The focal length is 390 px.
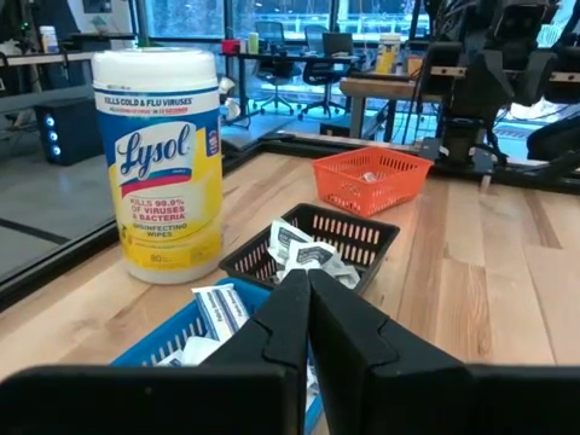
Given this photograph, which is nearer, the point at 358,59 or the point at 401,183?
the point at 401,183

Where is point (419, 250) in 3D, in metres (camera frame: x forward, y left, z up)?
(0.476, -0.155, -0.040)

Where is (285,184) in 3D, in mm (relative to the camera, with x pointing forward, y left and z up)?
(665, 8, 56)

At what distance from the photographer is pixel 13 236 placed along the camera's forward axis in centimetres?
223.8

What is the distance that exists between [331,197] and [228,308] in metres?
0.333

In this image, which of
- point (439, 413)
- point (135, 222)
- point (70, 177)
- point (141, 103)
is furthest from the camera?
point (70, 177)

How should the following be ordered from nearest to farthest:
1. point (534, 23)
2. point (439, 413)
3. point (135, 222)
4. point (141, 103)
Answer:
point (439, 413), point (141, 103), point (135, 222), point (534, 23)

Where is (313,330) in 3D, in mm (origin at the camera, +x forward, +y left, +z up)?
(91, -5, -26)

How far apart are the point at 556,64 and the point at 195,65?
420 millimetres

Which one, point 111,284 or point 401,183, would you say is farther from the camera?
point 401,183

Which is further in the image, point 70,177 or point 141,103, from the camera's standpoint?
point 70,177

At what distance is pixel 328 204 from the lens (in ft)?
1.931

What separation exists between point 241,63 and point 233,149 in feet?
14.380

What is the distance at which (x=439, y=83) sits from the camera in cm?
51.3

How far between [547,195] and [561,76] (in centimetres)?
24.0

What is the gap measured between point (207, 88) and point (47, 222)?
8.293ft

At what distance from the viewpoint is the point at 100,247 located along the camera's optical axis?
17.64 inches

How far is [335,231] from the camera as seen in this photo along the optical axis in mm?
436

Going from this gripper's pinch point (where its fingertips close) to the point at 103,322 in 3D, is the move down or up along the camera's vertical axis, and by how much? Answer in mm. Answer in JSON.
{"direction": "down", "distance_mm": 74}

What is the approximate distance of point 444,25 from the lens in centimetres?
57.9

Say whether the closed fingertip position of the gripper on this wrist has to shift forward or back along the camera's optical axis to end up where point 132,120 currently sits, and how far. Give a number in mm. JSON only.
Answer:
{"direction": "forward", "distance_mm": 209}

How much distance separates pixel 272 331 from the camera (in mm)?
69

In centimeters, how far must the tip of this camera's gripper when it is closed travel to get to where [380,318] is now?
3.6

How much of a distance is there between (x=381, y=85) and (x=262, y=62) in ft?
10.266

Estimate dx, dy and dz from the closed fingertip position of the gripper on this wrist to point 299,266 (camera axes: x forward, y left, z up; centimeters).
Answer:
(26.0, -0.3, -2.6)

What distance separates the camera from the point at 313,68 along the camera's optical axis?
425.7cm

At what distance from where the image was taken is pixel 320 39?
14.118ft
